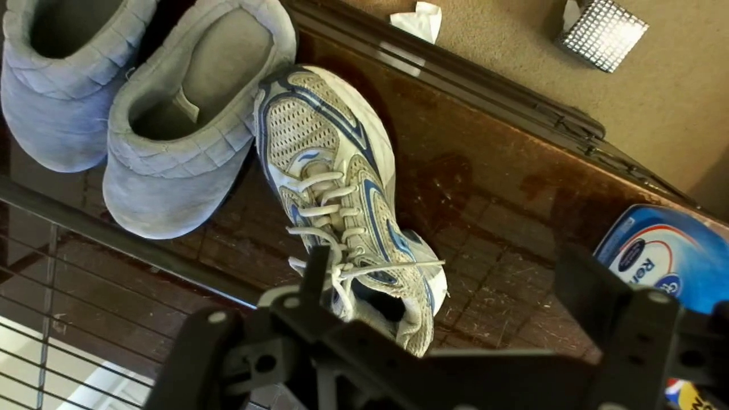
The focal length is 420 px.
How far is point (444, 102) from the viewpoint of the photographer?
1.166 ft

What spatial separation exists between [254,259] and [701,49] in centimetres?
109.1

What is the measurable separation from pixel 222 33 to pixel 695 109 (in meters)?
1.124

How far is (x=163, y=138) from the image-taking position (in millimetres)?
362

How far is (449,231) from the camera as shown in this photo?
0.407m

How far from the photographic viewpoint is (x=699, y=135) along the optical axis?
102.1cm

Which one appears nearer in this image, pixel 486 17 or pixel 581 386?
pixel 581 386

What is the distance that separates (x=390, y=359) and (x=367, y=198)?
0.234 m

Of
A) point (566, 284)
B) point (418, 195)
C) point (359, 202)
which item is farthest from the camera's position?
point (418, 195)

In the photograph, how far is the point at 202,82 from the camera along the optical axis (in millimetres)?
347

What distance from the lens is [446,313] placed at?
44.7cm

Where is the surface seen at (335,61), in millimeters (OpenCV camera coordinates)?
(-28, -124, 355)

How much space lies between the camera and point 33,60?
30.0 cm

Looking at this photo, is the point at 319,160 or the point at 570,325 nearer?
the point at 319,160

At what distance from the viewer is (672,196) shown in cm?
36.1

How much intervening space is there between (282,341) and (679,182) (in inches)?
50.41

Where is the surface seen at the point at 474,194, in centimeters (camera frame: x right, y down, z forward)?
(9.9, -1.2, 38.7)
